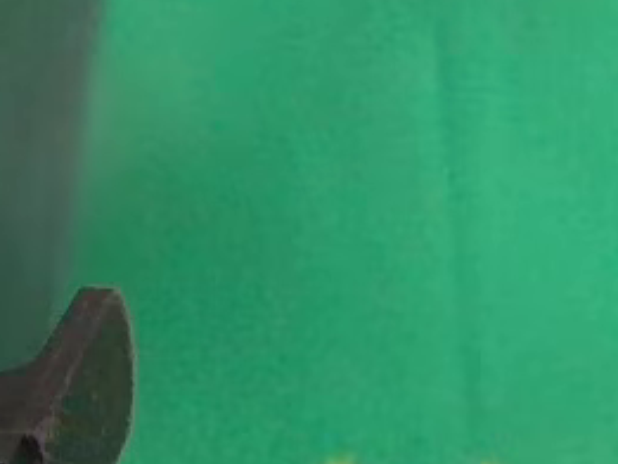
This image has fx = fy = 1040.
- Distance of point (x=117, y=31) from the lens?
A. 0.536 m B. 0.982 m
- A.
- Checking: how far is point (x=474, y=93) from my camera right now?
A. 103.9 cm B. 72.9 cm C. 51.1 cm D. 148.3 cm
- C.
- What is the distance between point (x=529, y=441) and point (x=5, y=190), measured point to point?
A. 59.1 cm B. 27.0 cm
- B.
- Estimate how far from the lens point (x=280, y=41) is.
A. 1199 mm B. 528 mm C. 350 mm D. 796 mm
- B.
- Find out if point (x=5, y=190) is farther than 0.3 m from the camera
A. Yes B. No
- A.
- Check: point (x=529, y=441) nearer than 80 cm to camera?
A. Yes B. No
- A.
